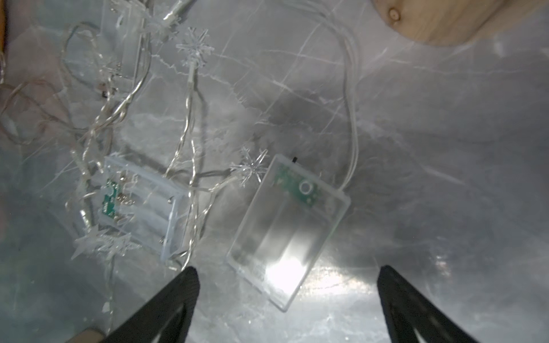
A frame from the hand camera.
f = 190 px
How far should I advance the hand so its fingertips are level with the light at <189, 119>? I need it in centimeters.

9.0 centimeters

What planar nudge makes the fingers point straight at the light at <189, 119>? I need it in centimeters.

left by 7.7 centimeters, up by 5.2 centimeters

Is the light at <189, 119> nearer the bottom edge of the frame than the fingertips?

no

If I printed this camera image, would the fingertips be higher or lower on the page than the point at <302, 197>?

lower

